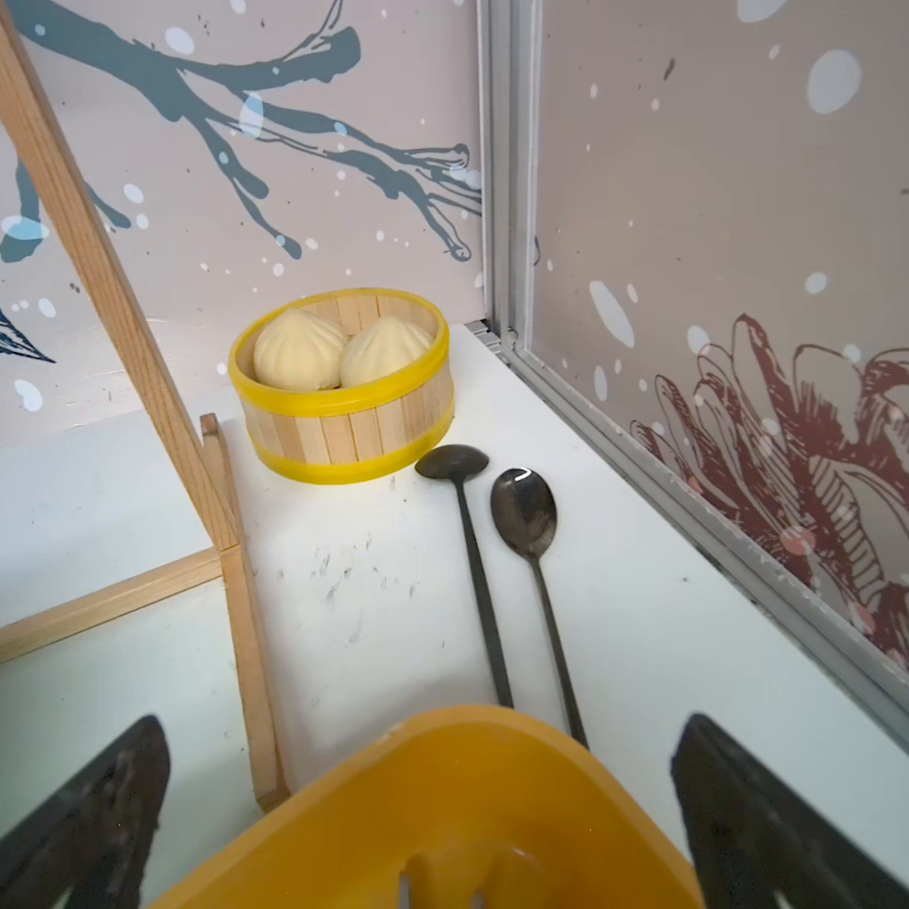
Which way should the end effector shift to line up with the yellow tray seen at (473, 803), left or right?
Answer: right
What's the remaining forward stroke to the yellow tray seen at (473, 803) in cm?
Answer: 4.2 centimeters
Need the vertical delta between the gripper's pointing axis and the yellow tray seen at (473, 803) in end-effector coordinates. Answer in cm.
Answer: 8.9 centimeters down
